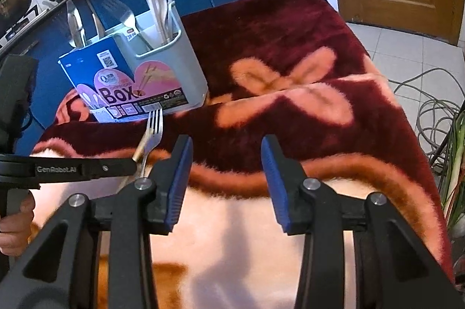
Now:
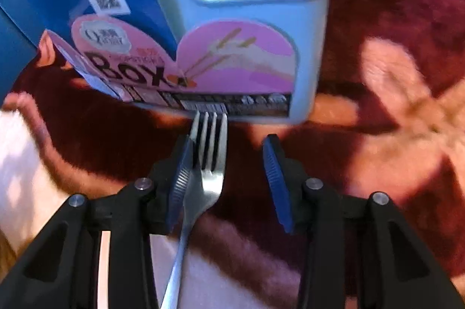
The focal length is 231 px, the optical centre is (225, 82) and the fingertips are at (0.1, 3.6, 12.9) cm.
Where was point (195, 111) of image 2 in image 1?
[149, 112]
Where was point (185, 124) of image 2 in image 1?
[146, 120]
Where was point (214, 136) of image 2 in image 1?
[156, 119]
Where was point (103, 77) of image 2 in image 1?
[107, 105]
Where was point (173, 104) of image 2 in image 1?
[139, 110]
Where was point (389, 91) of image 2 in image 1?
[251, 82]
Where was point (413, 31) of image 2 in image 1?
[265, 47]
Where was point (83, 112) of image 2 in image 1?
[94, 134]
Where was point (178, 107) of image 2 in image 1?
[142, 111]
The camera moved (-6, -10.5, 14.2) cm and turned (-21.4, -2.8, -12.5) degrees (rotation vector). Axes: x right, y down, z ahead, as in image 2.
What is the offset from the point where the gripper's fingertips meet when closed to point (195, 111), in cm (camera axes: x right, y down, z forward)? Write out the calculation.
Match in image 1: (149, 112)
Lens distortion: small
With the camera's turn undone = (149, 112) rotated by (21.4, 2.8, 12.5) degrees = (164, 9)
Parallax in y = 9 - 111 = -102 px
Pixels from centre = 9 - 82 = -73 px
Depth = (focal length * move down - pixels from centre * move ahead) / parallax = (231 * (-10.5) - (-73) * 14.2) / (-102) = (-2425.5 - (-1036.6)) / (-102) = -1388.9 / (-102) = 13.6 cm
Right of the camera = (x - centre x) * depth / focal length = (195 - 225) * 13.6 / 231 = -1.8 cm
Down from the camera = (y - centre y) * depth / focal length = (111 - 82) * 13.6 / 231 = 1.7 cm
From the fingertips = (right, down, depth) - fingertips = (-1.8, 1.7, 13.6) - (0.1, 3.6, 12.9) = (-1.9, -1.9, 0.7) cm
Between the fingers? maybe
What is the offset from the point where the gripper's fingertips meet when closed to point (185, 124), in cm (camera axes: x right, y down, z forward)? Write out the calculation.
Match in image 1: (146, 120)
Lens distortion: small
With the camera's turn undone = (146, 120) rotated by (21.4, 2.8, 12.5) degrees = (160, 16)
Parallax in y = 16 - 124 = -108 px
Pixels from centre = 16 - 82 = -66 px
Depth = (focal length * move down - pixels from centre * move ahead) / parallax = (231 * (-10.5) - (-66) * 14.2) / (-108) = (-2425.5 - (-937.2)) / (-108) = -1488.3 / (-108) = 13.8 cm
Right of the camera = (x - centre x) * depth / focal length = (185 - 225) * 13.8 / 231 = -2.4 cm
Down from the camera = (y - centre y) * depth / focal length = (124 - 82) * 13.8 / 231 = 2.5 cm
From the fingertips = (right, down, depth) - fingertips = (-2.4, 2.5, 13.8) - (0.1, 3.6, 12.9) = (-2.5, -1.1, 0.9) cm
Between the fingers? maybe
